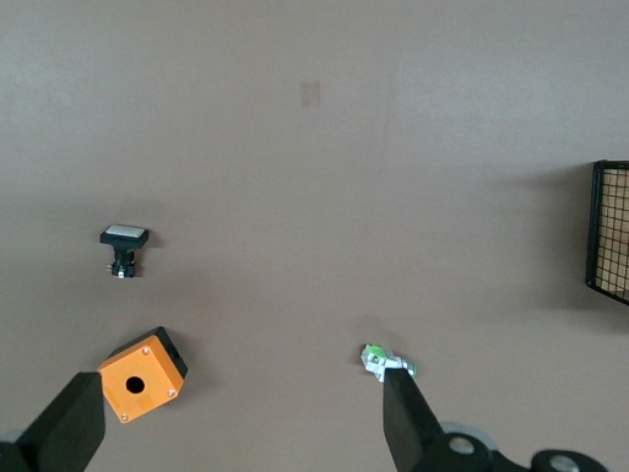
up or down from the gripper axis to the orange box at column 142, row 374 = down
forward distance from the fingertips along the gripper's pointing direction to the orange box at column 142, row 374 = 37 centimeters
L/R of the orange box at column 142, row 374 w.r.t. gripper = left
